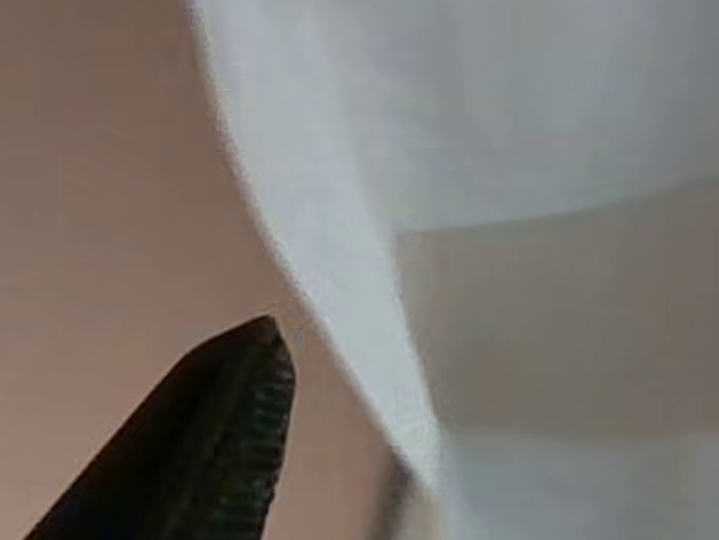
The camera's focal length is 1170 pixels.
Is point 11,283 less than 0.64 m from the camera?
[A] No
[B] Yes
[A]
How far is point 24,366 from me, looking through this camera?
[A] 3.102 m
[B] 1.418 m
[B]
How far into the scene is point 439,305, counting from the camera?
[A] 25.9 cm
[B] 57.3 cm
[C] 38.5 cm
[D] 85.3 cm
[A]
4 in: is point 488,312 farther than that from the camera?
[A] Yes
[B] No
[A]
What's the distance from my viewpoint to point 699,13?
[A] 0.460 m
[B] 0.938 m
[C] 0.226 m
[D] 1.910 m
[C]
